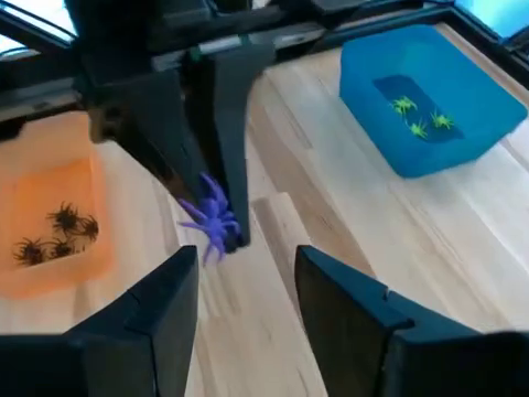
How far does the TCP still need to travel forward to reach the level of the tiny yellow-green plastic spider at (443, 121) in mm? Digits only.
357
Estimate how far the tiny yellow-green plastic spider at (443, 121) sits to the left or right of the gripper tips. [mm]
right: 271
